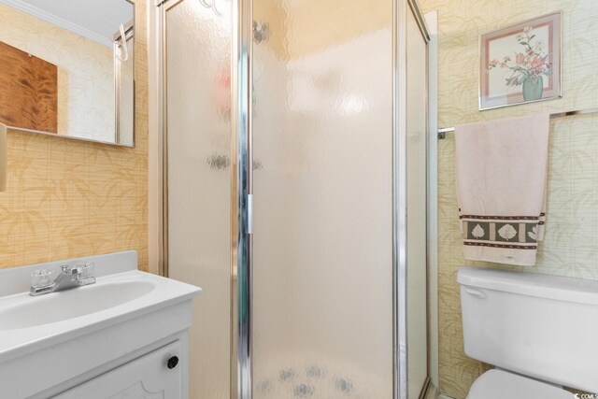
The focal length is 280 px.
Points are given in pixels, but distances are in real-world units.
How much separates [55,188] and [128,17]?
750 millimetres

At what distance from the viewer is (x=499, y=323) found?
1116 mm

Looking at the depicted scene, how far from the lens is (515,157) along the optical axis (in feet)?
3.74

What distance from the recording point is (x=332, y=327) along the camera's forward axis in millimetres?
1050

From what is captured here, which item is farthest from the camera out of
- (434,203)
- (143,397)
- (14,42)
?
(434,203)

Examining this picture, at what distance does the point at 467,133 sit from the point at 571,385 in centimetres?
99

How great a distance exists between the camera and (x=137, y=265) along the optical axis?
1.22m

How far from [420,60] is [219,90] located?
87cm

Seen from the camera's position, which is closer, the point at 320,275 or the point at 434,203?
the point at 320,275

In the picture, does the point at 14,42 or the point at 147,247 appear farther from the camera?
the point at 147,247

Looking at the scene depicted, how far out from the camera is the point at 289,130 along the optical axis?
3.40 feet

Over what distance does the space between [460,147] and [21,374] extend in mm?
1550

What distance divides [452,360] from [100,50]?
2.04m

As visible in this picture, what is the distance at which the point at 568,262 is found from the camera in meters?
1.13

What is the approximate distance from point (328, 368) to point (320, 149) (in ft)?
2.66

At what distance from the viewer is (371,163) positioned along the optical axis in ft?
3.20

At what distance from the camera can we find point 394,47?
0.92 m

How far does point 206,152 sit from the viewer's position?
1092 mm

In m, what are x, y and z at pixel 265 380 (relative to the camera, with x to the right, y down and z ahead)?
(-0.12, 0.66, 1.04)

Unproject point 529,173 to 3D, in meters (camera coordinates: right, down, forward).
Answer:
(0.90, -0.10, 1.11)

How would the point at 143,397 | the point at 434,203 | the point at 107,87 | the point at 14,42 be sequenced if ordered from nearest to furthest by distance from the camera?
the point at 143,397 < the point at 14,42 < the point at 107,87 < the point at 434,203

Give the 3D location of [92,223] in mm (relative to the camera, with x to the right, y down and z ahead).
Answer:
(-787, 93, 1085)

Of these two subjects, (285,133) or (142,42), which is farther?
(142,42)
